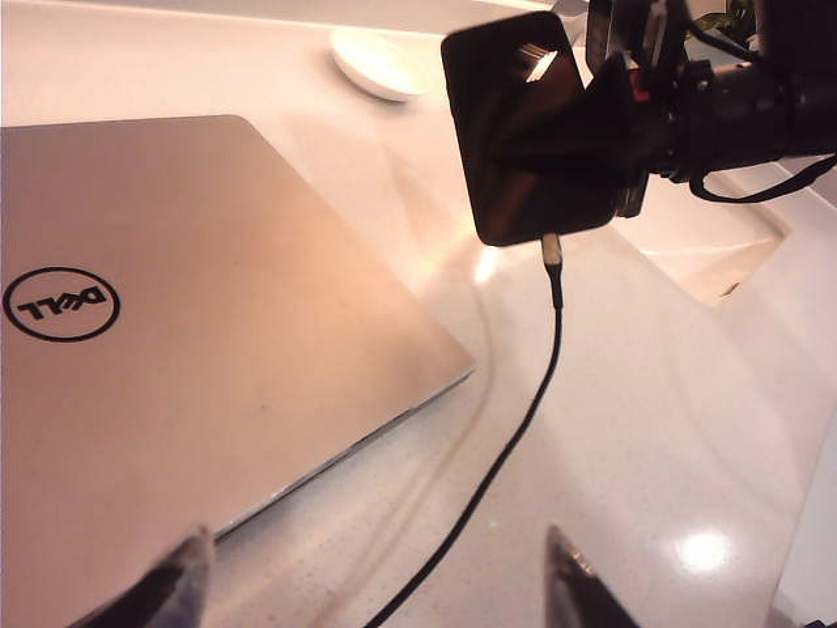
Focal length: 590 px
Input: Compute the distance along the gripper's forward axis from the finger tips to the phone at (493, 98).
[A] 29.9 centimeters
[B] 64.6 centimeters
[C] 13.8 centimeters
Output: A
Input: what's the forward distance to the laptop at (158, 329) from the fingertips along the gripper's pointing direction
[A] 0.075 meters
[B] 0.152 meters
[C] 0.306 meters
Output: B
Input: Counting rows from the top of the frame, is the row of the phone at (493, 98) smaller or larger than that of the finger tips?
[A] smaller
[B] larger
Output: A
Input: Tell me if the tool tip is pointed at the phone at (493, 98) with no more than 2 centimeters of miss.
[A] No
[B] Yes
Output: A
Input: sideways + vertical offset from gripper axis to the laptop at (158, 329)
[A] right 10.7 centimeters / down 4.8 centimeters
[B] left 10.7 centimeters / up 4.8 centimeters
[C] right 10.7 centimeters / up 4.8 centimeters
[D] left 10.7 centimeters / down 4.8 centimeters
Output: D
